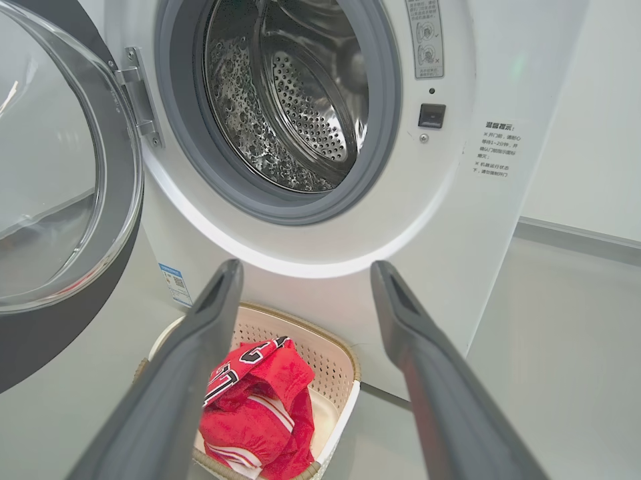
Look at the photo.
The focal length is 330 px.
Based on the photo, the length of the sticker at pixel 500,141 is estimated at 5 centimeters.
Looking at the sticker at pixel 500,141 and the hinge at pixel 132,75, the one further back is the hinge.
The sticker at pixel 500,141 and the hinge at pixel 132,75 sit about 43 centimeters from each other.
